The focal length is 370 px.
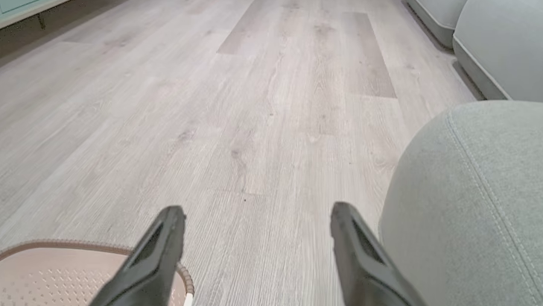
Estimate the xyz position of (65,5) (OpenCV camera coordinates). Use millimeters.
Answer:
(-1331, -950, 2335)

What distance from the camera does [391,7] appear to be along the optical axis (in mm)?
2603

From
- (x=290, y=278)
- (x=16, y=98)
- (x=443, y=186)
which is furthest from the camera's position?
(x=16, y=98)

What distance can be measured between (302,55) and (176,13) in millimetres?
997

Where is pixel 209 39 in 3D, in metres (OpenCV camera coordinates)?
(-0.309, -0.561, 1.855)

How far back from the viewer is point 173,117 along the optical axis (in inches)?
46.26

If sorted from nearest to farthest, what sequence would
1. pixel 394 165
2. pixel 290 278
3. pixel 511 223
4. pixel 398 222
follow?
pixel 511 223 < pixel 398 222 < pixel 290 278 < pixel 394 165

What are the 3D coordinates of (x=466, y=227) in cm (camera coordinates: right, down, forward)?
(18.4, 7.0, 35.9)

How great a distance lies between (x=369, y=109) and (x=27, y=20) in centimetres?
194.9

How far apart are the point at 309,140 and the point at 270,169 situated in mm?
193

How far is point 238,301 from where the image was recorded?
0.639 metres

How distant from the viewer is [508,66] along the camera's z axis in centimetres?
115.5

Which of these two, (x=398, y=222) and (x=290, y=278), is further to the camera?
(x=290, y=278)

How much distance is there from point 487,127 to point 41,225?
0.825 metres

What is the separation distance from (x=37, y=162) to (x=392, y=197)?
88.0 centimetres

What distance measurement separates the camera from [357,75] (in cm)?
154.5

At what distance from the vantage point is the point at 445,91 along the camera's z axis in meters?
1.439

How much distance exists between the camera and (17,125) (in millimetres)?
1092

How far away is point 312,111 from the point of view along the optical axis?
125.5cm

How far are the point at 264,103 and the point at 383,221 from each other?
76.3 centimetres

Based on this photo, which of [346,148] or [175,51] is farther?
[175,51]

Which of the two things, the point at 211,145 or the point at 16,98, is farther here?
the point at 16,98

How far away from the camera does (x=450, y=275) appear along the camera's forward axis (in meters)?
0.357
